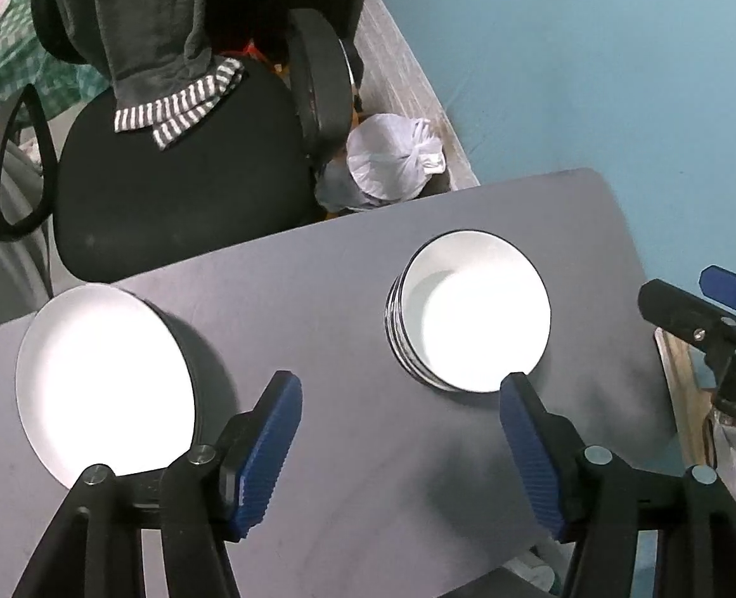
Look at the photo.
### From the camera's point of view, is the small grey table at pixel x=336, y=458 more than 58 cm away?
Nope.

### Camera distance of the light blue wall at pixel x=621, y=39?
30.0 cm.

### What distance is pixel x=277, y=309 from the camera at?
32.3 cm.

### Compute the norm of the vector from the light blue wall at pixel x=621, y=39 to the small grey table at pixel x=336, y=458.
52.8 cm.

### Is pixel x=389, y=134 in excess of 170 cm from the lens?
Nope.

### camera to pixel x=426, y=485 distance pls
31.5 cm.

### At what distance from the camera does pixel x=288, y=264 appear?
33.2 cm.

